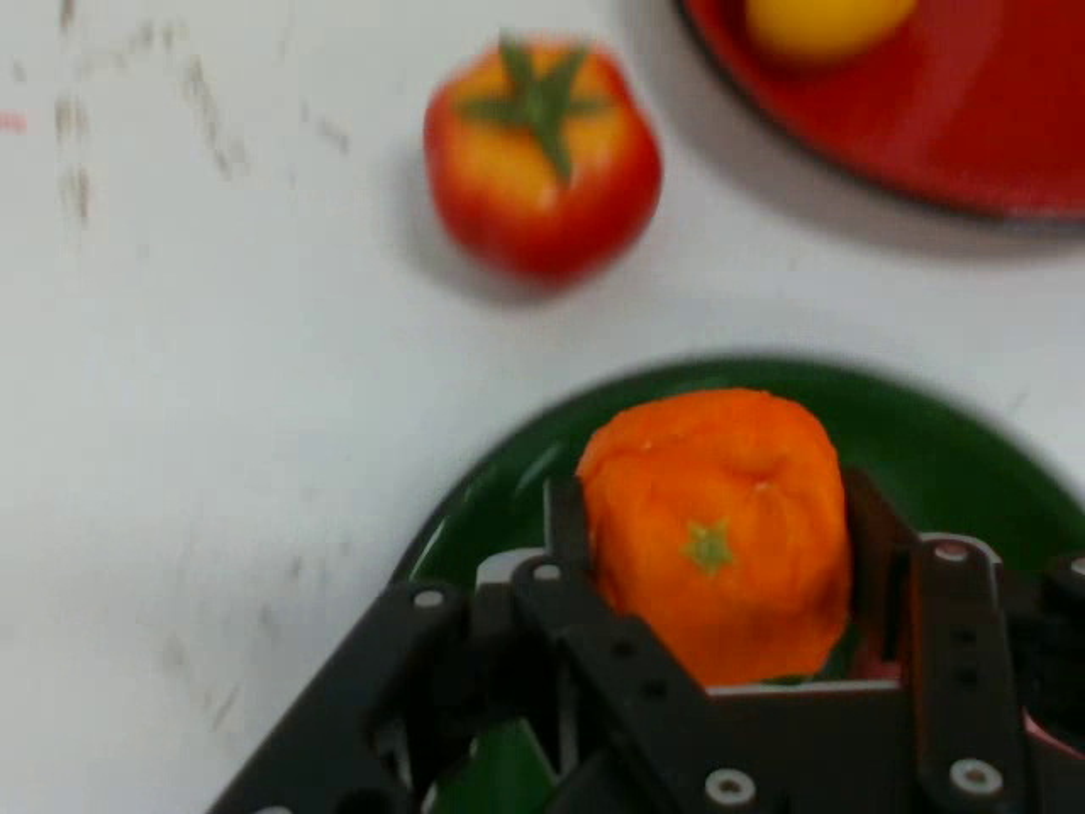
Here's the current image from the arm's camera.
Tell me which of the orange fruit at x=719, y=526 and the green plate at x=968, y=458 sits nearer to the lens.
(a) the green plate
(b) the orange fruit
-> b
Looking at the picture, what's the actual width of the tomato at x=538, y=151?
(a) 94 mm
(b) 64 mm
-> b
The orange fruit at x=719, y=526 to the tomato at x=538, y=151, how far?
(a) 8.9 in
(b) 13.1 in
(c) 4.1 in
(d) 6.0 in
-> d
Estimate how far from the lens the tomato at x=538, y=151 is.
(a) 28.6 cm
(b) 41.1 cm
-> a
